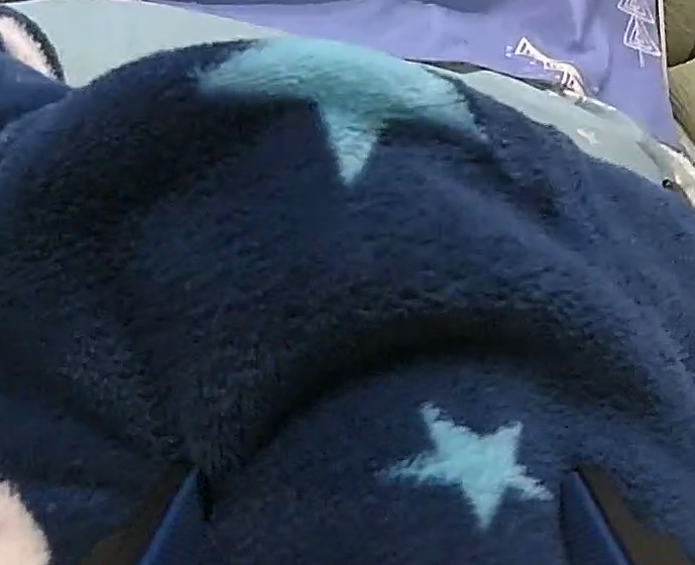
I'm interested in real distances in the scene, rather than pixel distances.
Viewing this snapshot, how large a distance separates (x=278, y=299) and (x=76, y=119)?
0.06m

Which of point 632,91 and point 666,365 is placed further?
point 632,91

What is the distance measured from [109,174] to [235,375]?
0.05 meters

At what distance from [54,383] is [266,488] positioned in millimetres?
46

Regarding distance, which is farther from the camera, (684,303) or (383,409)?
(684,303)

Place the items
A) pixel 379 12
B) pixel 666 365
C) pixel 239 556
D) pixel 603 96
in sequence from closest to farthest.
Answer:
pixel 239 556
pixel 666 365
pixel 379 12
pixel 603 96

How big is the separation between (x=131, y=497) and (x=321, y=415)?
1.55 inches

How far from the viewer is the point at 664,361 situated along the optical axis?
0.12 meters

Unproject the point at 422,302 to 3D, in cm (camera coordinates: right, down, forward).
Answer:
(1.3, 0.3, 10.9)

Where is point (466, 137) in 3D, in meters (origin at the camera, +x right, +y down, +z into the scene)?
(0.024, -0.030, 0.122)

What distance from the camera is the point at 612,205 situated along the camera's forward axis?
0.457 ft

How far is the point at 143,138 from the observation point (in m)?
0.12

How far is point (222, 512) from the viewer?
0.10 metres

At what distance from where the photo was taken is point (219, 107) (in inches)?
4.66

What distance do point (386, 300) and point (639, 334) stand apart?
0.05m

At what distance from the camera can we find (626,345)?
4.43 inches

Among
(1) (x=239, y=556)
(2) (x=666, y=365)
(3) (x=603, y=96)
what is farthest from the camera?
(3) (x=603, y=96)

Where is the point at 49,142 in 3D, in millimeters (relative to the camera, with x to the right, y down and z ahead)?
(-61, -29, 115)

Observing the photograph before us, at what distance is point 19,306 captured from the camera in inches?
4.34

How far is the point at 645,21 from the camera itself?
33.26 inches

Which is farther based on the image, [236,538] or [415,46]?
[415,46]

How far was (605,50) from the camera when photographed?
761 millimetres

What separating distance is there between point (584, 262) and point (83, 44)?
0.850ft
